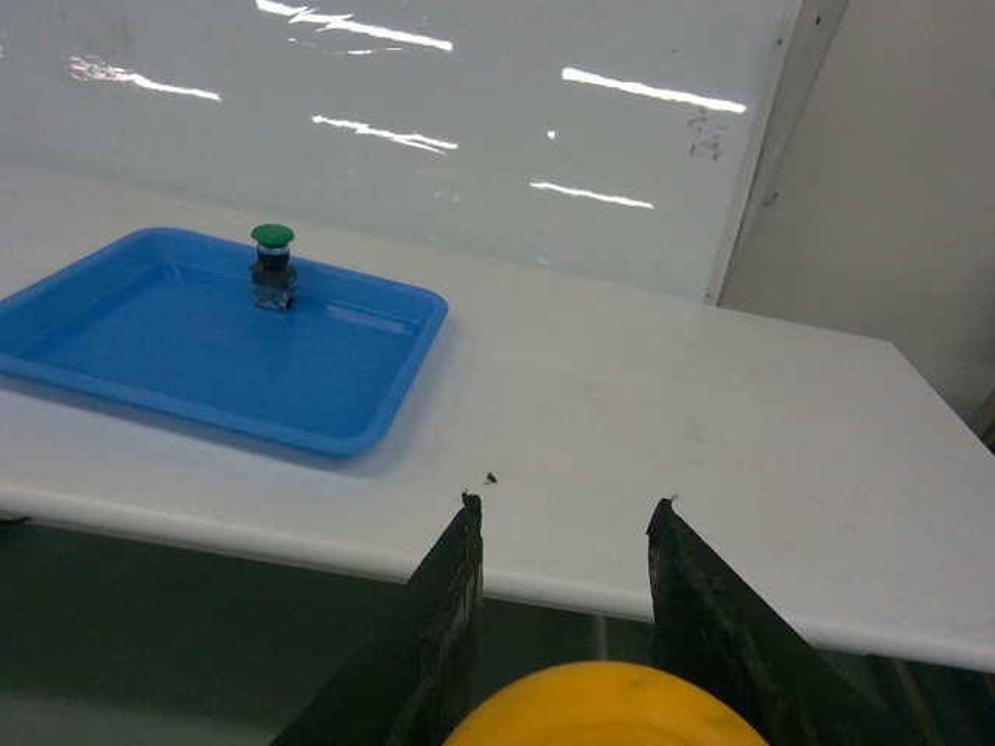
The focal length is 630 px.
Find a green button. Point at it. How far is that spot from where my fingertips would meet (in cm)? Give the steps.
Where the fingertips would meet: at (562, 535), depth ~ 10.1 cm
Green button: at (274, 237), depth ~ 56.8 cm
Forward = object depth - fingertip depth = 56.8 - 10.1 = 46.7 cm
Right of the fingertips ~ -21.9 cm
Down from the fingertips ~ -16.5 cm
Total distance = sqrt(forward**2 + right**2 + down**2) = sqrt(46.7**2 + (-21.9)**2 + (-16.5)**2) = 54.2 cm
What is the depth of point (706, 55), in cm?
74.3
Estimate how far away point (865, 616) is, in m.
0.446
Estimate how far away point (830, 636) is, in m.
0.435
